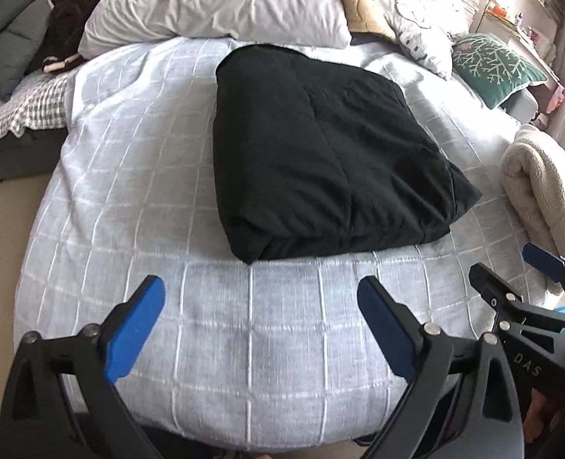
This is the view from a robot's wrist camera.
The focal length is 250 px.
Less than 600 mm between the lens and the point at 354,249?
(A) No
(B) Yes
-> (B)
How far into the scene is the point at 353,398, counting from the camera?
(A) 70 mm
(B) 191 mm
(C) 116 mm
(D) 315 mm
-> (B)
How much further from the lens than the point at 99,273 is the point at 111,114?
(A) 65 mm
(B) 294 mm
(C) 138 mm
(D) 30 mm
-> (C)
